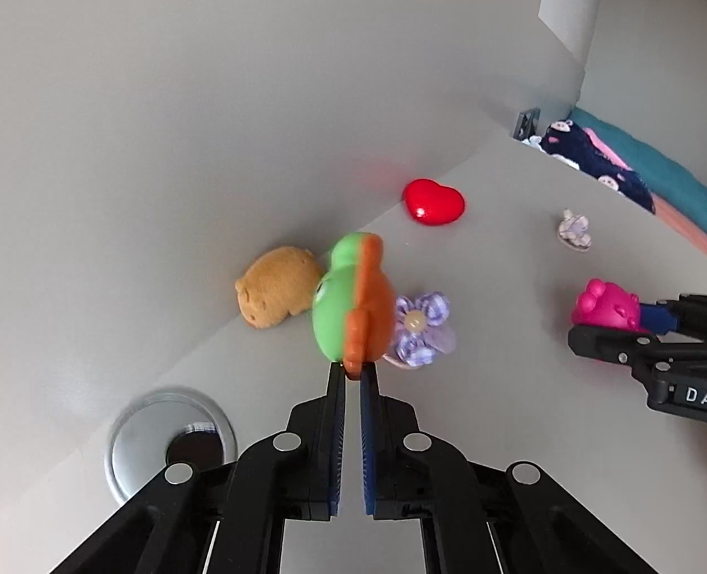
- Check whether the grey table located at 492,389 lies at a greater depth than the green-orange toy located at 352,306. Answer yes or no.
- yes
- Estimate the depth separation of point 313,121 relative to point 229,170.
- 0.024 metres
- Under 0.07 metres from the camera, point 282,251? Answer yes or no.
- no
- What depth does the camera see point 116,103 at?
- 0.076 metres
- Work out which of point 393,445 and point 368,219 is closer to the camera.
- point 393,445
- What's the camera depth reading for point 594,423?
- 0.147 metres
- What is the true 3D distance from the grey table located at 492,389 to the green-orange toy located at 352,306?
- 0.102 metres
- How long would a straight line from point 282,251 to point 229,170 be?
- 0.052 metres
